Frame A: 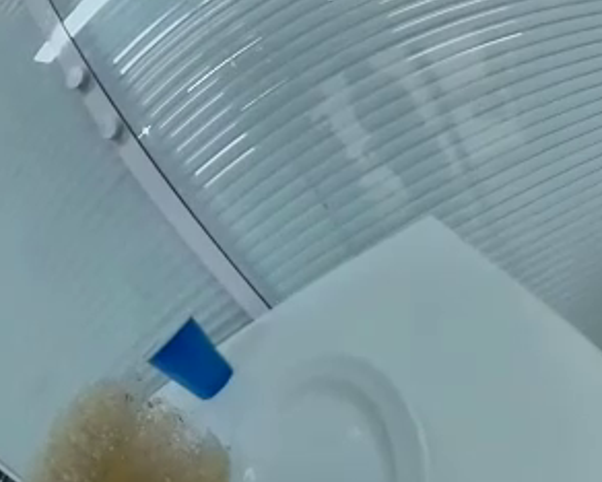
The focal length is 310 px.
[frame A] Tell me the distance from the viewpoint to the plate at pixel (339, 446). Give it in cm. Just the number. 12.9
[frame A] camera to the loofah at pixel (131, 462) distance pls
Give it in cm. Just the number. 8.7
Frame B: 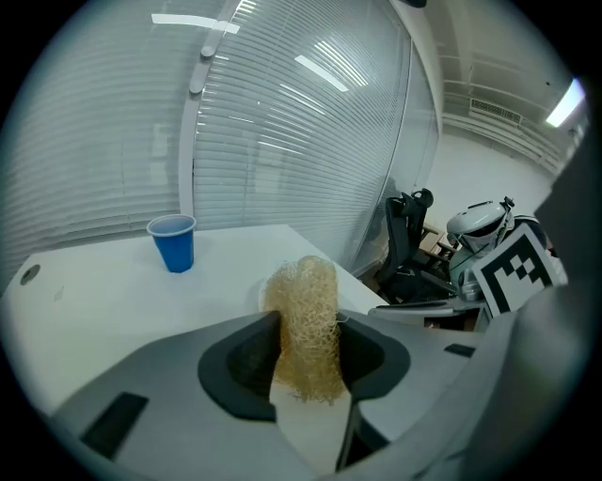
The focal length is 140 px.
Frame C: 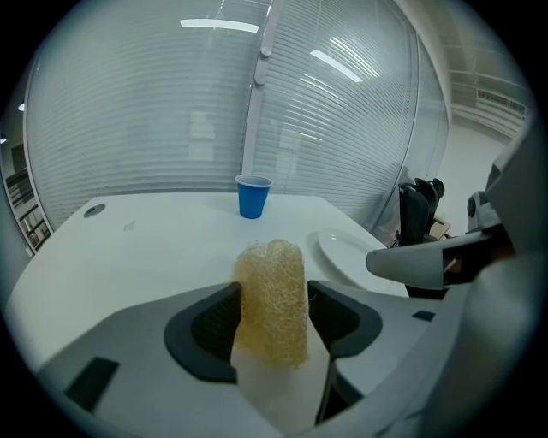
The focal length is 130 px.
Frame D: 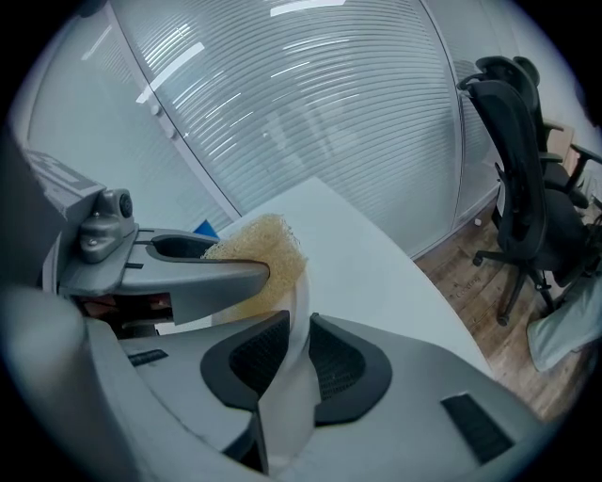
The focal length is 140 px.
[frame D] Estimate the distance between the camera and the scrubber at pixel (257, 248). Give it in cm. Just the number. 10.2
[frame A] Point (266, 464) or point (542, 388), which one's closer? point (542, 388)
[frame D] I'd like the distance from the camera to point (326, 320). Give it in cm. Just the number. 9.1
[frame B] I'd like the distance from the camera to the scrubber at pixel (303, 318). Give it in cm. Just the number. 9.0
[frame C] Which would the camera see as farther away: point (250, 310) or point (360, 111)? point (360, 111)
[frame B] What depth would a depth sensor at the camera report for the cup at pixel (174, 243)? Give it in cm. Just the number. 15.7
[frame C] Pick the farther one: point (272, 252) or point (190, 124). point (190, 124)
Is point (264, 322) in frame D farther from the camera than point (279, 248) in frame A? No
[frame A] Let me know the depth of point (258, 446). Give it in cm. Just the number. 16.4
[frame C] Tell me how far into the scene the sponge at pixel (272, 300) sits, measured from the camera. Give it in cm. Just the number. 9.4
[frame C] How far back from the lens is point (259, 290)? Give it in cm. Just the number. 9.9
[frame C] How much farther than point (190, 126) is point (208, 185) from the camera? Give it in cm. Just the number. 11.1
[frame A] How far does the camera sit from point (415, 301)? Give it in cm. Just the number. 21.3
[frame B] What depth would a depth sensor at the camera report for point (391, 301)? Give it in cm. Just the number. 78.2
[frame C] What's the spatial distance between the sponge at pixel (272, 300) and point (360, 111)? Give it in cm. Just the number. 73.4
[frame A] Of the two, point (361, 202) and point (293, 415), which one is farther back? point (361, 202)
